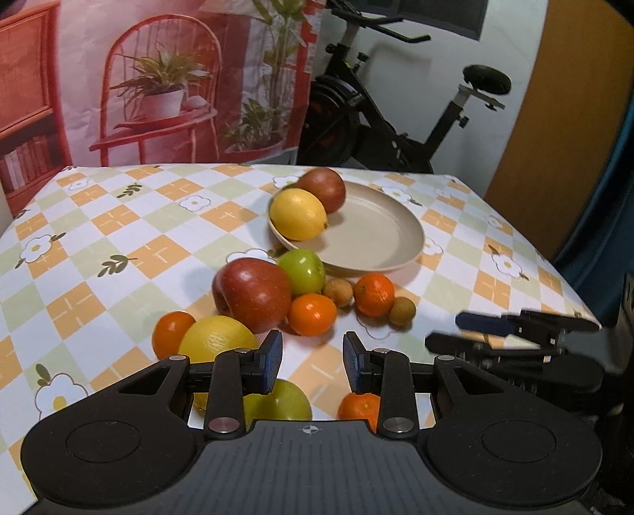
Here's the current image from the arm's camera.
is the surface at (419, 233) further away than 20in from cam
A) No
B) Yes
A)
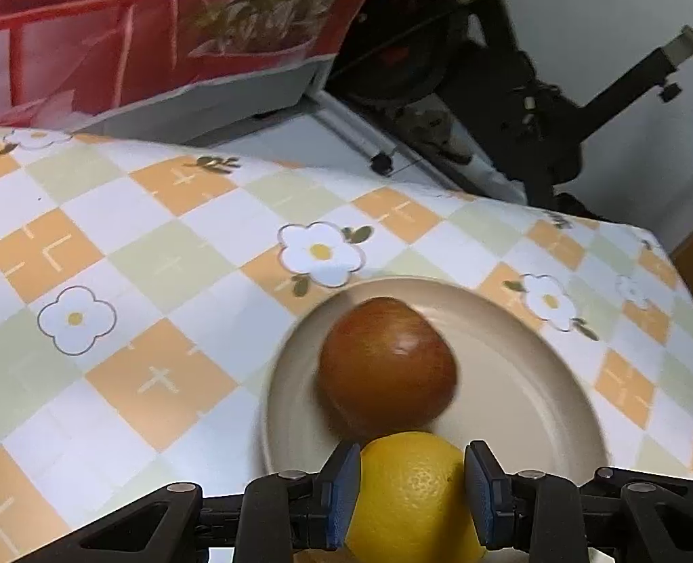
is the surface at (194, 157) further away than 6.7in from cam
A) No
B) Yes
B)
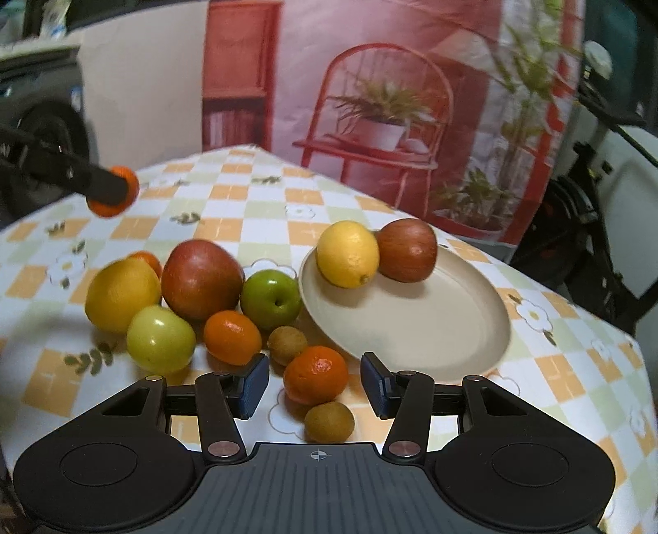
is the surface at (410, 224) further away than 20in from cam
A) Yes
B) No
B)
